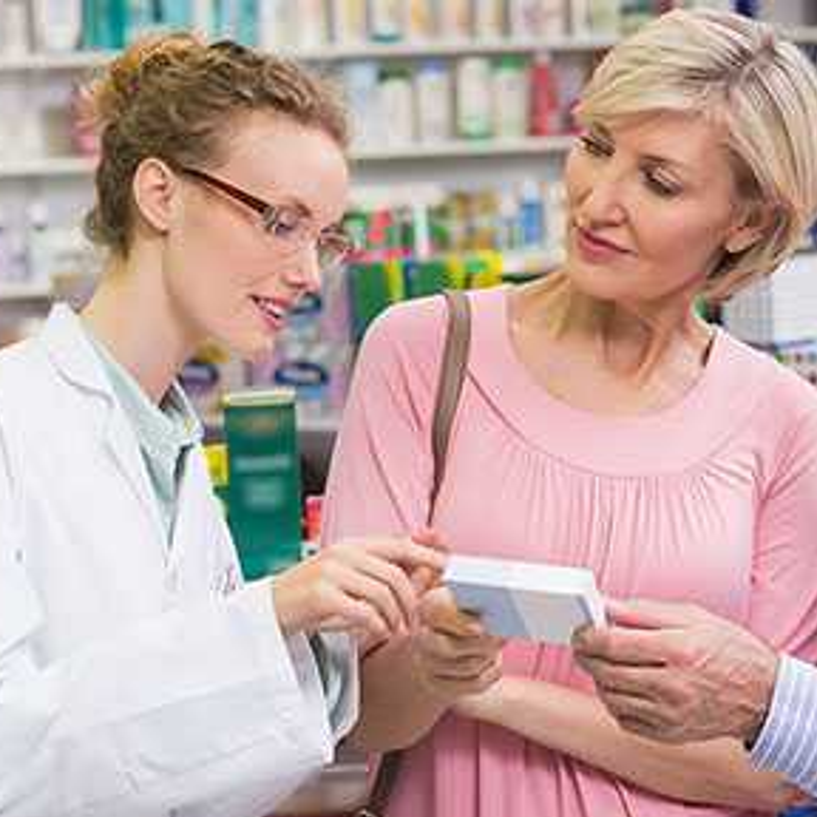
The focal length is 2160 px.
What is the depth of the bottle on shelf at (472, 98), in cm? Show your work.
Endpoints: (474, 57), (474, 140)
Actual size: about 26.1 cm
Apparent size = 140 - 57 = 83 px
Distance from the camera = focal length * actual size / apparent size = 2160 * 26.1 / 83 = 679.2 cm
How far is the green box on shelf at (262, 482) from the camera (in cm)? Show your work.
Endpoints: (254, 390), (267, 576)
Actual size: about 25.0 cm
Apparent size = sqrt((267 - 254)^2 + (576 - 390)^2) = 186 px
Distance from the camera = focal length * actual size / apparent size = 2160 * 25.0 / 186 = 290.3 cm
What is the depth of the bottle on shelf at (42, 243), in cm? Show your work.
Endpoints: (40, 202), (40, 283)
Actual size: about 23.8 cm
Apparent size = 283 - 202 = 81 px
Distance from the camera = focal length * actual size / apparent size = 2160 * 23.8 / 81 = 634.7 cm
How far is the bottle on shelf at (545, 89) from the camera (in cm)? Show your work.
Endpoints: (546, 53), (545, 136)
Actual size: about 26.4 cm
Apparent size = sqrt((546 - 545)^2 + (136 - 53)^2) = 83 px
Distance from the camera = focal length * actual size / apparent size = 2160 * 26.4 / 83 = 687.0 cm
